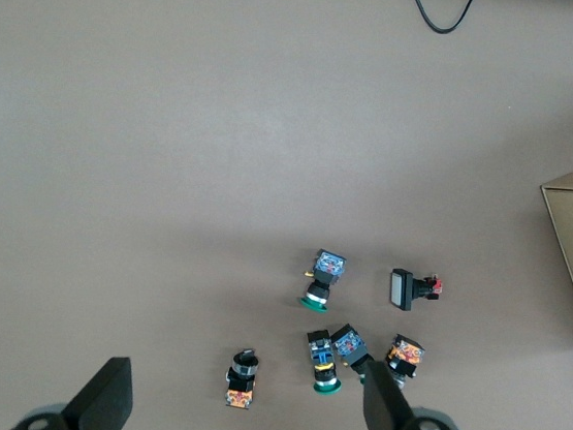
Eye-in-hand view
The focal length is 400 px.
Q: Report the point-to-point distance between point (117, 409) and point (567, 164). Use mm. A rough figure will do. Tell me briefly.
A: Around 610 millimeters.
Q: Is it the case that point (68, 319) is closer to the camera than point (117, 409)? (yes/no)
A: No.
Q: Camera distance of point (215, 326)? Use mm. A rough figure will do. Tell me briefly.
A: It's roughly 551 millimeters from the lens.
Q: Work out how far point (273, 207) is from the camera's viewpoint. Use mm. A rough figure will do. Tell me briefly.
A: Close to 539 millimeters.
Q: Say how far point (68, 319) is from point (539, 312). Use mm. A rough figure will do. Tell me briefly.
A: About 659 millimeters, straight-line.
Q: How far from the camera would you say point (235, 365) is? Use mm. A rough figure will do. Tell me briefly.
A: Somewhere near 532 millimeters.
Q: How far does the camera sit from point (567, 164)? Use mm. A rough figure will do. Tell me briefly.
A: Close to 540 millimeters.
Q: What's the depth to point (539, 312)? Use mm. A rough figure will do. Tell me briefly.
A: 557 millimeters, roughly.
